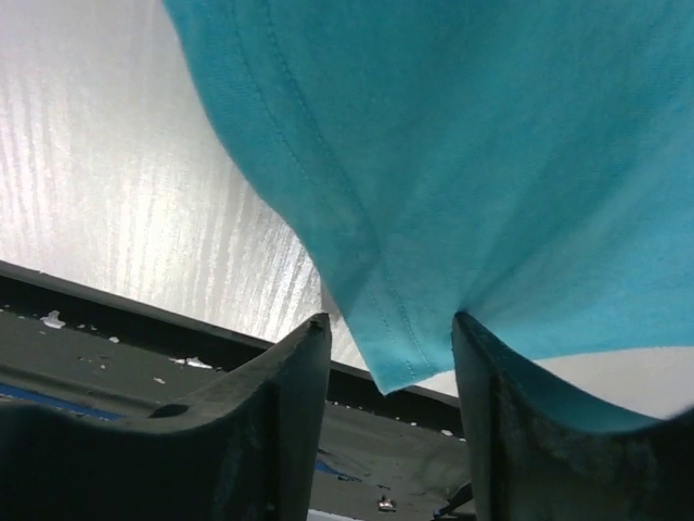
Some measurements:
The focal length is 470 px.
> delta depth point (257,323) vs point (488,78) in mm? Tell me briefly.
It's 69 millimeters deeper.
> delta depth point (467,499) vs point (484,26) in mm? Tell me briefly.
It's 145 millimeters deeper.
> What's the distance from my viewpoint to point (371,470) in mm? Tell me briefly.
I'd say 226 millimeters.
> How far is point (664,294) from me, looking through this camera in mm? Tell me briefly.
It's roughly 124 millimeters from the lens.
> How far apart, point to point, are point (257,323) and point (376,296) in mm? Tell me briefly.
The distance is about 45 millimeters.
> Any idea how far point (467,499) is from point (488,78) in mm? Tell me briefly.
Looks like 212 millimeters.
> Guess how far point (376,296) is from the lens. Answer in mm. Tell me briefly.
Its depth is about 141 millimeters.
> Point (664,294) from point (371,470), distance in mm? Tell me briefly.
Somewhere around 158 millimeters.
